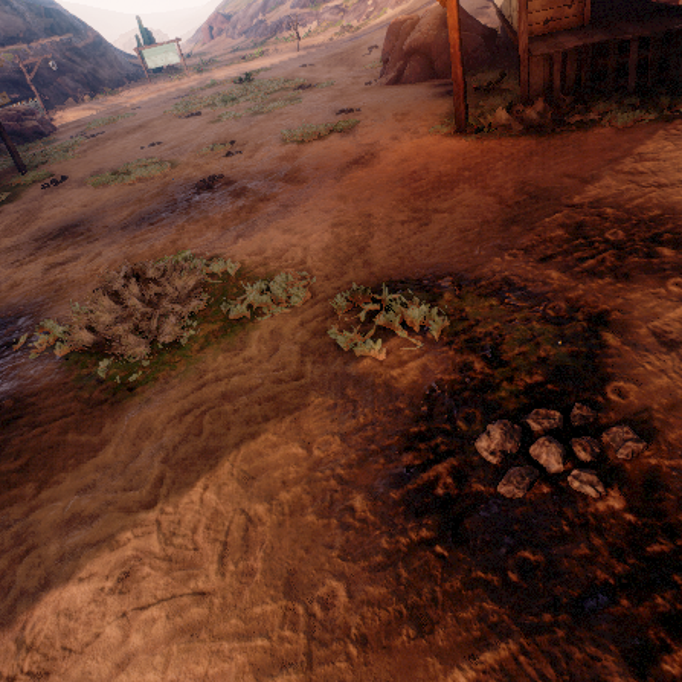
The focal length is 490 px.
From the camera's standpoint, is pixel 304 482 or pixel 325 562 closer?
pixel 325 562

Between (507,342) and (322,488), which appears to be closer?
(322,488)

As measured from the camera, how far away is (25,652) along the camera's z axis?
9.07ft

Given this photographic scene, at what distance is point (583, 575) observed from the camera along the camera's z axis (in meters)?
2.51

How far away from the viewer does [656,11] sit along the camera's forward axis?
27.7 feet

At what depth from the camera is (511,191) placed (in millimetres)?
6050

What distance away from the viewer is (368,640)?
2487 millimetres

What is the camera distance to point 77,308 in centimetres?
567

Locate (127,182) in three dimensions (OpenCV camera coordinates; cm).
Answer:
(-475, -355, 1040)

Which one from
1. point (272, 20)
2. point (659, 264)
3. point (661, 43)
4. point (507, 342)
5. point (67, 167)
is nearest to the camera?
point (507, 342)

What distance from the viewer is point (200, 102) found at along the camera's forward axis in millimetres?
18216

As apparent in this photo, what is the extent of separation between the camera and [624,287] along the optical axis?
4127 millimetres

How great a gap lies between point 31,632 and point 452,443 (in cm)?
263

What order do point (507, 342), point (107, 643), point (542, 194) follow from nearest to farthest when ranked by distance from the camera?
point (107, 643) < point (507, 342) < point (542, 194)

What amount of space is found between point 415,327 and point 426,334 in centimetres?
13

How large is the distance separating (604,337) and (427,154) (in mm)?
5210

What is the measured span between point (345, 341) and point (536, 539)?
2.12 metres

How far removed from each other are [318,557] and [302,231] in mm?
4467

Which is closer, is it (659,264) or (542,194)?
(659,264)

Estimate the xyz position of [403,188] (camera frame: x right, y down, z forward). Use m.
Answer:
(0.90, -2.23, 6.87)

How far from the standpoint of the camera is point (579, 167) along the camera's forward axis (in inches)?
246

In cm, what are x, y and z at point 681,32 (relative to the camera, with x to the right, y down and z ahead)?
(536, -487, 729)

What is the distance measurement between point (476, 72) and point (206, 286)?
1028cm
